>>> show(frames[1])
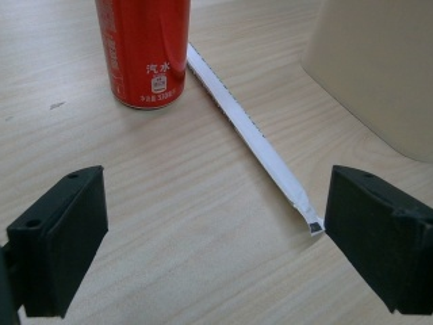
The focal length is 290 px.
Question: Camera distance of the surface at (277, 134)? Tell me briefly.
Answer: Roughly 0.217 m.

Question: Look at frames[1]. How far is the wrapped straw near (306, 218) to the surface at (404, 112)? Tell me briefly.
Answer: Around 0.109 m.

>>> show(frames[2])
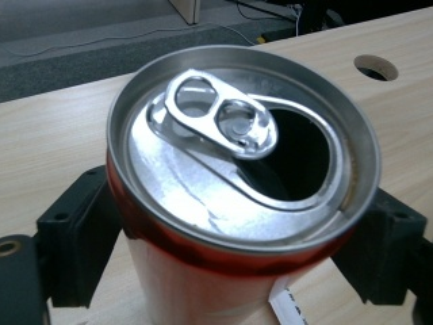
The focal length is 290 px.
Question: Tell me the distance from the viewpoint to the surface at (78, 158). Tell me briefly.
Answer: Approximately 0.222 m.

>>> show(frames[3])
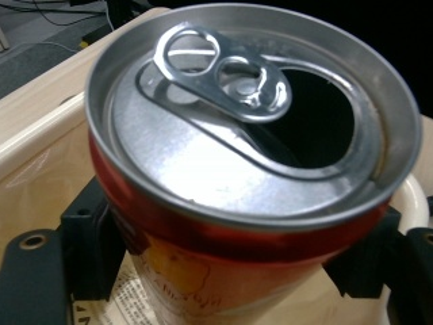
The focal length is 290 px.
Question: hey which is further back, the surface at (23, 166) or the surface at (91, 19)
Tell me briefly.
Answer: Farther: the surface at (91, 19)

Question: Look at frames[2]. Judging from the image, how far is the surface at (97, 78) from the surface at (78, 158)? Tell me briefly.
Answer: Just about 1.140 m.

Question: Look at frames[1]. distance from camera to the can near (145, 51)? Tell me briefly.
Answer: Somewhere near 0.175 m.

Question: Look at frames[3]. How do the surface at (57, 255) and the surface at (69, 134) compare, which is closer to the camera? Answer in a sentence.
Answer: The nearer one is the surface at (57, 255).

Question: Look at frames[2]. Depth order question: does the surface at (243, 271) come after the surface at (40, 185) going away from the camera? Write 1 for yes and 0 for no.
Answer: 0

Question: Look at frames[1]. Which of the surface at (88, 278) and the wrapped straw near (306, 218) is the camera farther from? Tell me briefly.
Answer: The wrapped straw near (306, 218), by depth.

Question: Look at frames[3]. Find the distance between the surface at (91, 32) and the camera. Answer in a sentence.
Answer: Its depth is about 1.486 m.

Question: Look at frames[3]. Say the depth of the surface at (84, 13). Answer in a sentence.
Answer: The depth is 1.571 m.

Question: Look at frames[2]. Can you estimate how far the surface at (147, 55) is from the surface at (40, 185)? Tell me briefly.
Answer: Just about 1.283 m.

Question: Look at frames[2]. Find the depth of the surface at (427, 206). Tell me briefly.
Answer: About 0.239 m from the camera.

